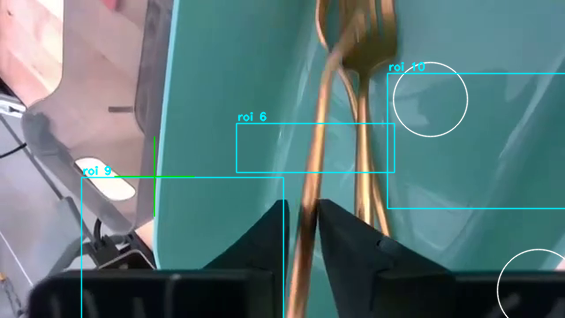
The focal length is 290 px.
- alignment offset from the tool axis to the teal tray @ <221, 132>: 4 centimetres to the left, 2 centimetres up
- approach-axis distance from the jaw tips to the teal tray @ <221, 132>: 5 centimetres
